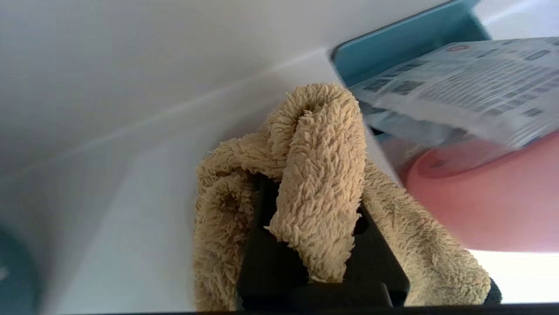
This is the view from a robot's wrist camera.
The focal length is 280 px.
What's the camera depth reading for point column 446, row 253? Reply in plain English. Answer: The distance between the lens and point column 446, row 253 is 0.115 m.
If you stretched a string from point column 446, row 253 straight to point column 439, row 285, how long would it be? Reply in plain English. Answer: The straight-line distance between point column 446, row 253 and point column 439, row 285 is 0.014 m.
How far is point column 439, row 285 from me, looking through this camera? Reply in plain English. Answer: The distance between the lens and point column 439, row 285 is 0.115 m.
